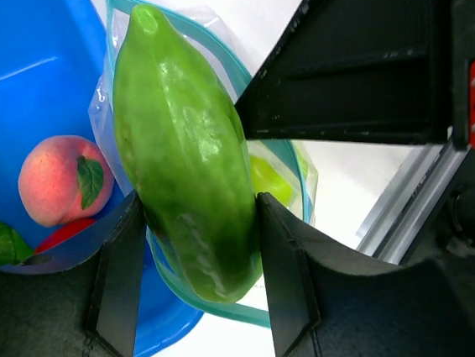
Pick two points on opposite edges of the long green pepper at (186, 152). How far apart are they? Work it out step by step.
Real span ≈ 4.6 cm
Endpoints: (126, 173), (243, 134)
Span in pixels = sqrt((243 - 126)^2 + (173 - 134)^2) = 123 px
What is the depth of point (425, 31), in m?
0.086
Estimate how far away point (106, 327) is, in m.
0.084
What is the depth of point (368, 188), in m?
0.351
